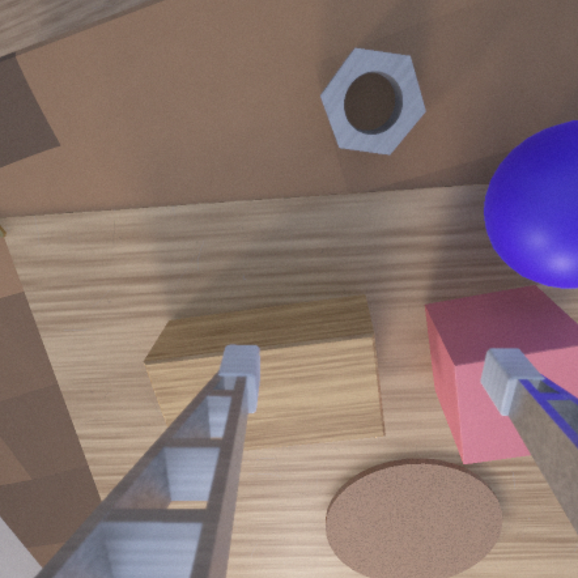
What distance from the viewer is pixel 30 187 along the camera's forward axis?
0.625ft

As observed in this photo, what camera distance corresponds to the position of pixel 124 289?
207 millimetres

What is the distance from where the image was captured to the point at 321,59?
0.536ft

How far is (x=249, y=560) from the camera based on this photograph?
0.929 feet

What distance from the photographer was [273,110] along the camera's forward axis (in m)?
0.172

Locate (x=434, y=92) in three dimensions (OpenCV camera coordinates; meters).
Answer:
(0.055, -0.074, 0.166)

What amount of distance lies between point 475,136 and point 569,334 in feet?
0.269

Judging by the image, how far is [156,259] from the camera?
200mm

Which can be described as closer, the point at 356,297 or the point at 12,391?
the point at 356,297

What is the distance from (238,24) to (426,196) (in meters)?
0.096

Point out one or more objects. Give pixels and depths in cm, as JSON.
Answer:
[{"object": "coaster", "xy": [413, 521], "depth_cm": 25.5}, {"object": "block", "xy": [297, 369], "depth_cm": 17.7}, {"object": "nut", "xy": [402, 109], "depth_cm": 15.3}]

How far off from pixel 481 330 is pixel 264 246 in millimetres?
95

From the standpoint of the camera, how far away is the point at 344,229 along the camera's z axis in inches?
7.44

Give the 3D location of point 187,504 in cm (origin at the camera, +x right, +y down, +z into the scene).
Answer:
(-5.9, 12.7, 26.5)

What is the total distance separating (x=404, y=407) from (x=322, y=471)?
0.062 m

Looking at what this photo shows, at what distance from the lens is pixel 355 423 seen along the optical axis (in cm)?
18.6
